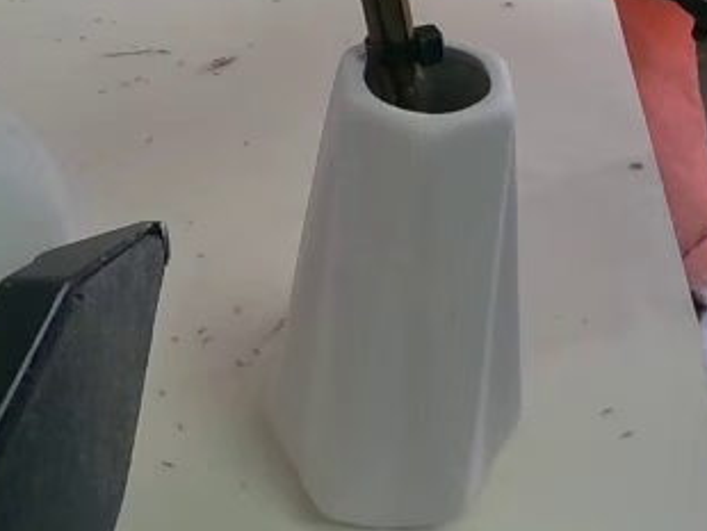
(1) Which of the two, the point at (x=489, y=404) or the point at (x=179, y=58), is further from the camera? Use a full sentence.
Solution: Of the pair the point at (x=489, y=404) and the point at (x=179, y=58), the one farther out is the point at (x=179, y=58).
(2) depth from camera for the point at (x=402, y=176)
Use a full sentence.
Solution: In camera coordinates, the point at (x=402, y=176) has a depth of 196 millimetres.
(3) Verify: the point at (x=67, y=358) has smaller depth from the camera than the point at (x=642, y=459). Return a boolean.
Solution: True
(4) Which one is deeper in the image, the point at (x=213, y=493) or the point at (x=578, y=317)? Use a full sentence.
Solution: In this photo, of the point at (x=578, y=317) and the point at (x=213, y=493), the more distant one is the point at (x=578, y=317).
